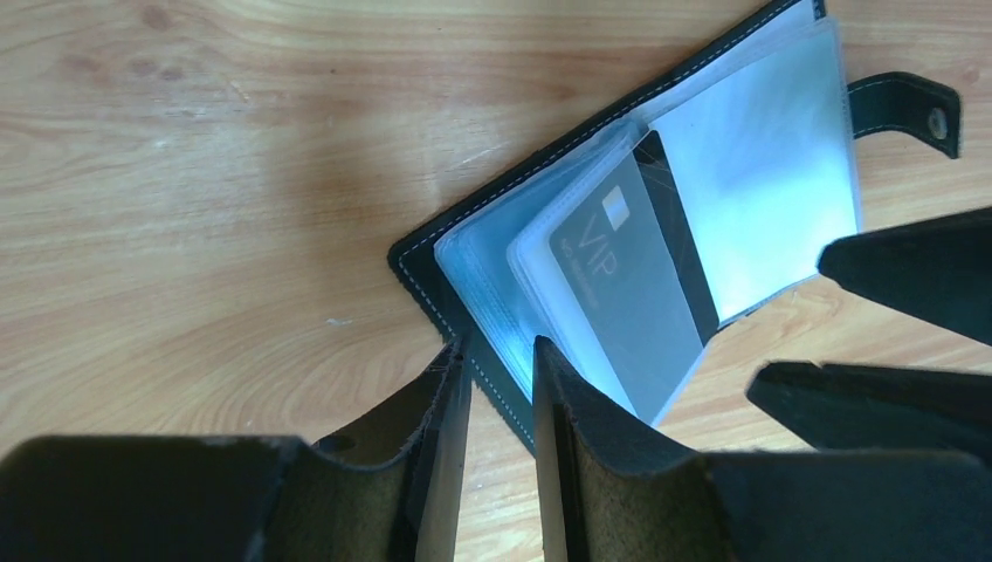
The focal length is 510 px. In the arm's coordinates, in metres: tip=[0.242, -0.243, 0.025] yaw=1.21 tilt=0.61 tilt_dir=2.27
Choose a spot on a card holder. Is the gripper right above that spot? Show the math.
Card holder: at (897, 102)
Where the gripper would land: (489, 330)
Error right in the image: about 0.136 m
Error up in the image: about 0.070 m
Image right, in the arm's axes = (cos(yaw), sin(yaw)) = (cos(1.21), sin(1.21)) = (0.353, 0.936)
Image up, in the arm's axes = (-sin(yaw), cos(yaw)) = (-0.936, 0.353)
Move = error right * image right + error up * image up = 0.136 * (0.353, 0.936) + 0.070 * (-0.936, 0.353) = (-0.018, 0.152) m
Goal = tip + move = (0.242, -0.243) + (-0.018, 0.152) = (0.224, -0.091) m
Length of the move = sqrt((-0.018)^2 + 0.152^2) = 0.153 m
Lined up (within 0.02 m)? 0.153 >= 0.02, so no
